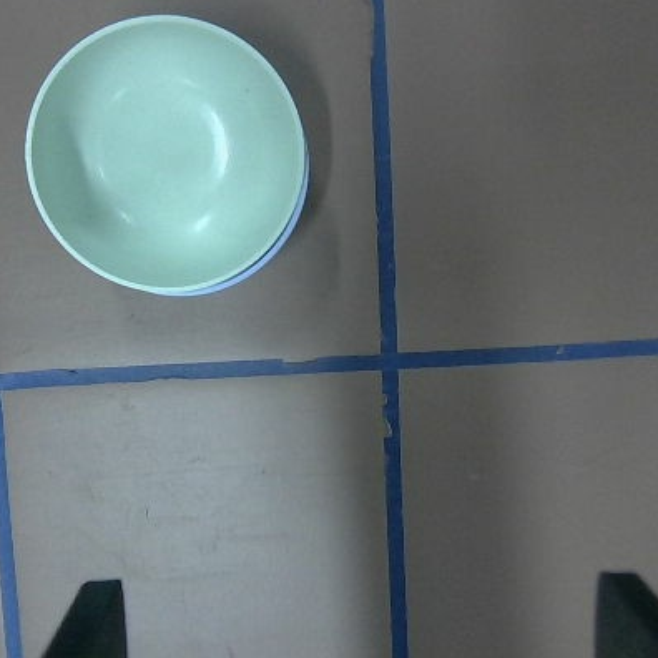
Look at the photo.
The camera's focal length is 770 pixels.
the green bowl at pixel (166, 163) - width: 143 mm
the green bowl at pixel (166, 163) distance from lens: 442 mm
